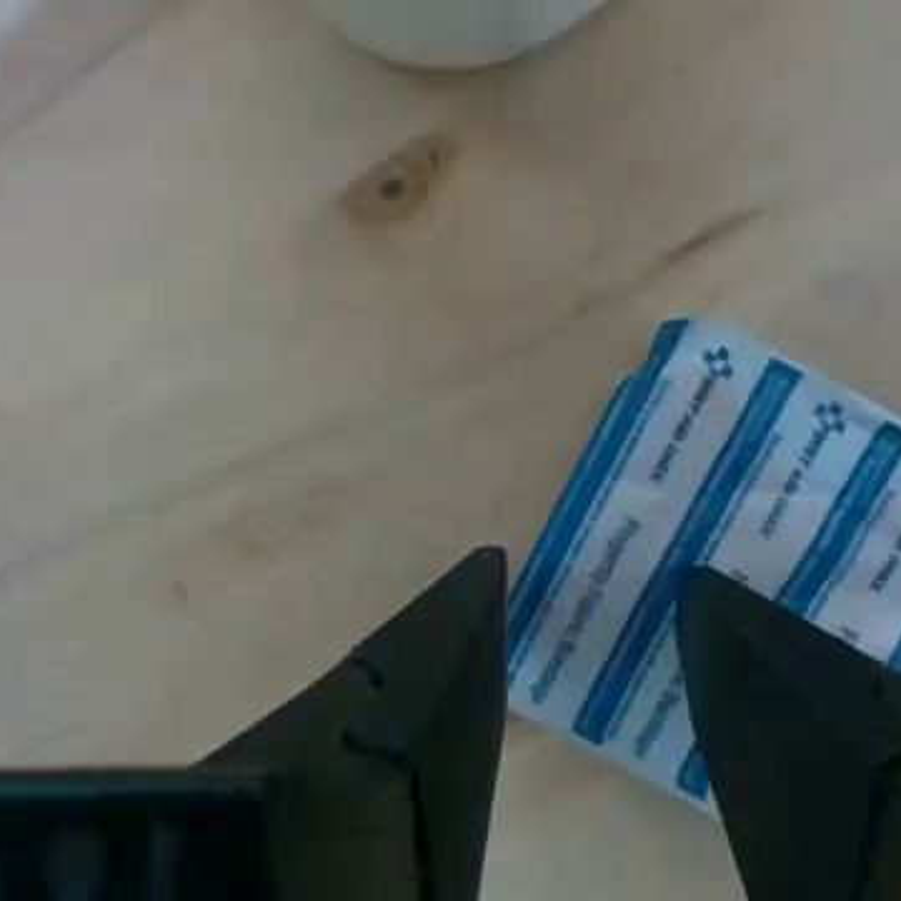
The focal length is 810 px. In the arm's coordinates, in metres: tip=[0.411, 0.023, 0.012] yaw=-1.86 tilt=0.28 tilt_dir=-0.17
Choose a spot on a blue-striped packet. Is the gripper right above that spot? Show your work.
Blue-striped packet: pixel (596, 601)
Going straight down, the gripper lands at: (588, 596)
Gap right in the picture ≈ 0.002 m
Gap up in the picture ≈ -0.002 m
Picture right, in the arm's axes = (cos(yaw), sin(yaw)) = (cos(-1.86), sin(-1.86)) = (-0.285, -0.958)
Picture up, in the arm's axes = (-sin(yaw), cos(yaw)) = (0.958, -0.285)
Move = gap right * picture right + gap up * picture up = 0.002 * (-0.285, -0.958) + (-0.002) * (0.958, -0.285) = (-0.002, -0.001) m
New position = tip + move = (0.411, 0.023) + (-0.002, -0.001) = (0.409, 0.022) m
Length of the move = sqrt((-0.002)^2 + (-0.001)^2) = 0.002 m
Lined up (within 0.02 m)? 0.002 < 0.02, so yes
